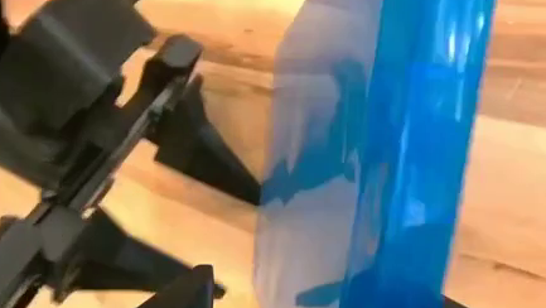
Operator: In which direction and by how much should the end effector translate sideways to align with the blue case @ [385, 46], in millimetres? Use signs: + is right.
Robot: 12
